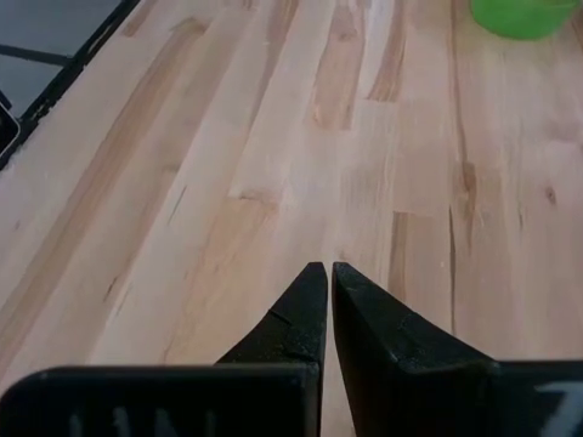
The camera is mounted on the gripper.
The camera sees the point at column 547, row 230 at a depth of 11.9 inches.
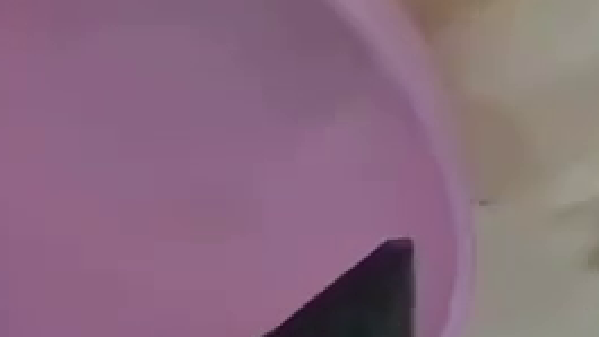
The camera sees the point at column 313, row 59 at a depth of 7.9 inches.
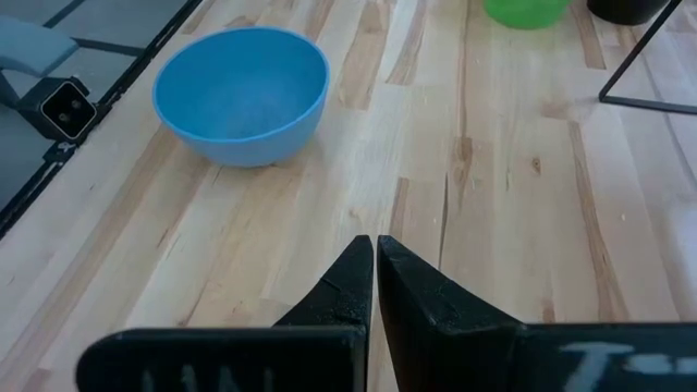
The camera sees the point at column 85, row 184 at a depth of 13.0 inches.
